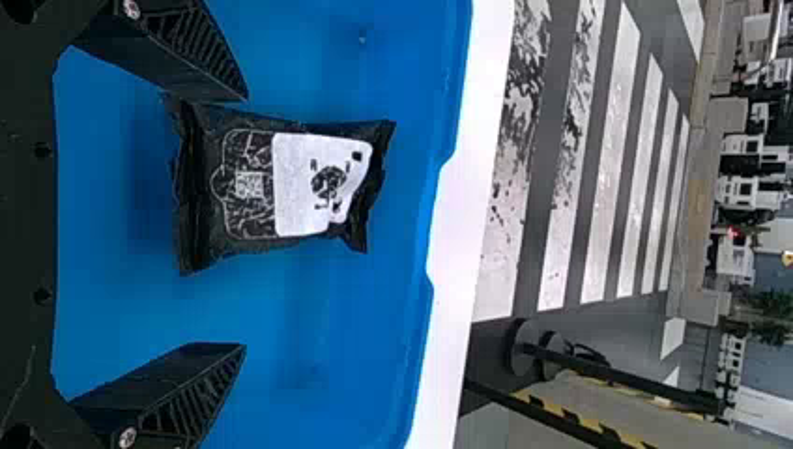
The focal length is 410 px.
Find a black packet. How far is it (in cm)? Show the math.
Location: (279, 178)
Endpoints: (175, 184), (370, 207)
Size in the image = √((370 − 175)² + (207 − 184)²) = 196 px
Real size ≈ 11.5 cm
Distance from the camera = focal length × real size / size in the image = 410 × 11.5 / 196 = 24.1 cm
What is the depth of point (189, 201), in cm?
21.1
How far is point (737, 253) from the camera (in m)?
7.31
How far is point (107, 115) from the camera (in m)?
0.20
